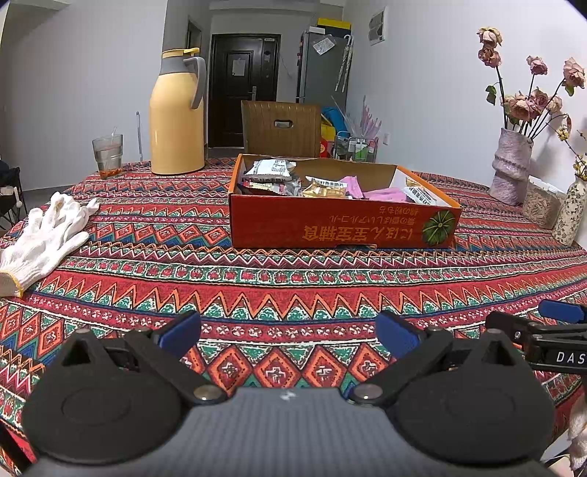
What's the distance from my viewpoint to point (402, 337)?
4.3 inches

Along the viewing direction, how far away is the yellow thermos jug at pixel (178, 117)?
21.3 inches

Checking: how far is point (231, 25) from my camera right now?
137.1 inches

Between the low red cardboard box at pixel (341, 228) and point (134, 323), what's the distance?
10.1 inches

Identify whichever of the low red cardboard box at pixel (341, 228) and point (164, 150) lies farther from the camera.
point (164, 150)

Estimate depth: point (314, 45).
97.6 inches

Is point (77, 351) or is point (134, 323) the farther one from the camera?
point (134, 323)

